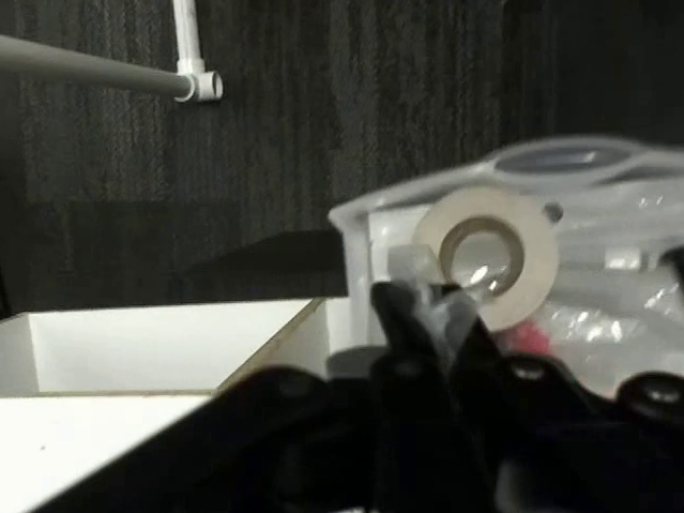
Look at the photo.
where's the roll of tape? it's in the clear plastic bin, just beyond the black gripper fingers.
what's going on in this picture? a black robotic gripper is reaching over a clear bin with a roll of tape and some shiny clear stuff in it, beside a white open drawer or box on a dark carpet.
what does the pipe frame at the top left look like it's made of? it looks like white or grey plastic pipe.
Depth ordering question: the tape at (538, 257) in front of the spot at (385, 463) relative to the camera? no
